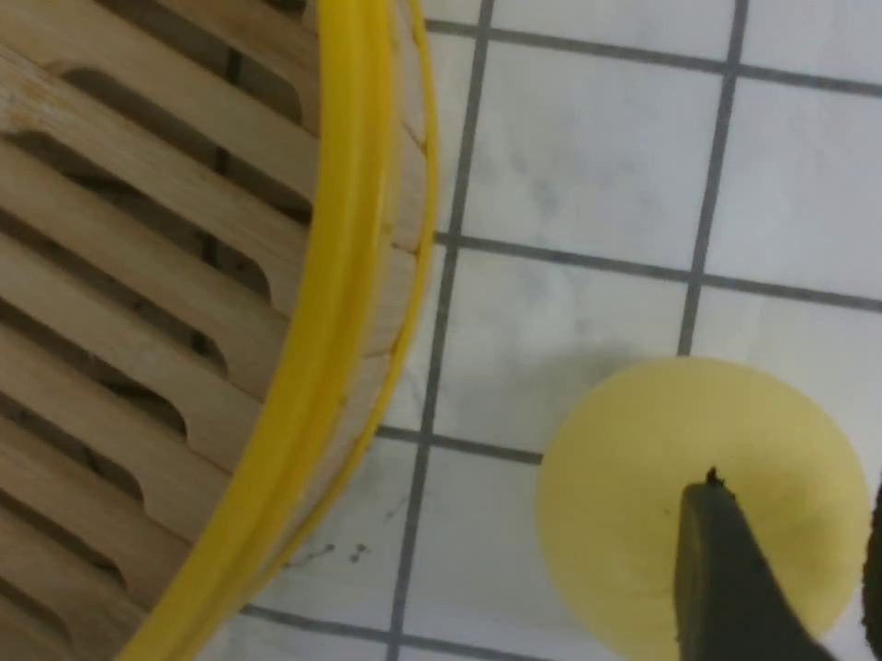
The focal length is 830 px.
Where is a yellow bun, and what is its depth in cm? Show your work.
Location: (683, 416)
Edges: (537, 529), (863, 479)
Size in the image = √((863 - 537)² + (529 - 479)²) = 330 px
Real size ≈ 5.2 cm
Distance = focal length × real size / size in the image = 830 × 5.2 / 330 = 13.1 cm
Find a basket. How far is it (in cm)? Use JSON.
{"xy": [148, 246], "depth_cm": 14.0}
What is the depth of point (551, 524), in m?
0.14
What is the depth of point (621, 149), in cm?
16.1
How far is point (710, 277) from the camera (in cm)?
16.1
